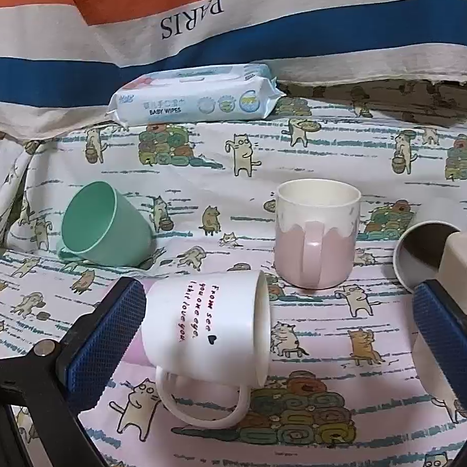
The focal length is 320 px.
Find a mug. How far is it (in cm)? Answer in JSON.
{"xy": [317, 212], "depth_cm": 27.1}
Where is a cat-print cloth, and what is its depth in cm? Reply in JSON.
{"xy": [342, 429], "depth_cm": 14.9}
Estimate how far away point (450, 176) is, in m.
0.378
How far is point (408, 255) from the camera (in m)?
0.298
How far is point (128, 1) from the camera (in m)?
0.351
